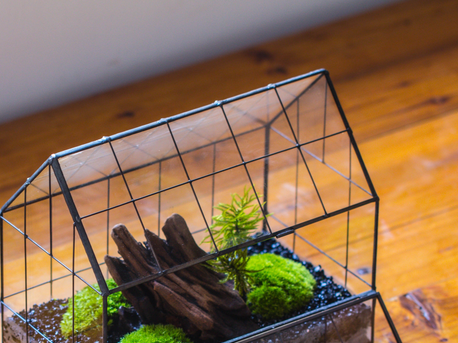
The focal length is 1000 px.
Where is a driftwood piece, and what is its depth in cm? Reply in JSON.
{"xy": [179, 287], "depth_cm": 69.4}
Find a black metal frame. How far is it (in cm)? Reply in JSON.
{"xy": [215, 254], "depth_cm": 65.5}
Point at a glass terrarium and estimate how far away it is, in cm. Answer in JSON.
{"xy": [203, 279], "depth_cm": 70.5}
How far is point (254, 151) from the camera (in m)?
0.700
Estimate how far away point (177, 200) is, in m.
0.682
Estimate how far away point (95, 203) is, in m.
0.672
